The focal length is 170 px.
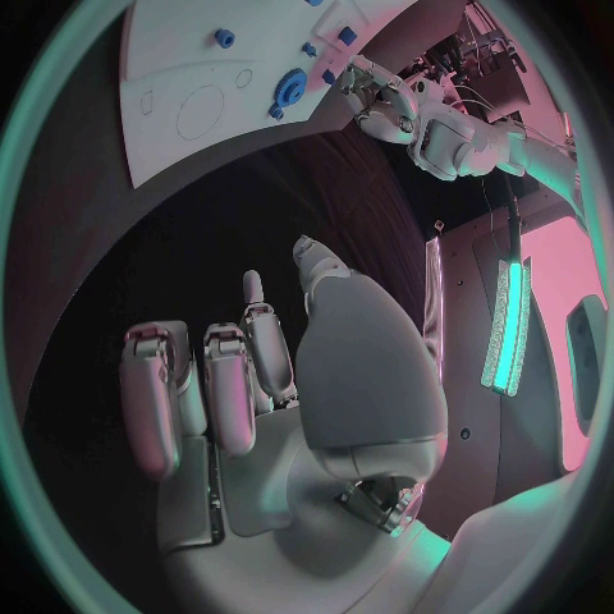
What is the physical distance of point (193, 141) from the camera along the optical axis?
160 millimetres

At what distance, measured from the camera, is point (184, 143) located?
15.1 cm

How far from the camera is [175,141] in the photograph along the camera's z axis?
0.446 feet
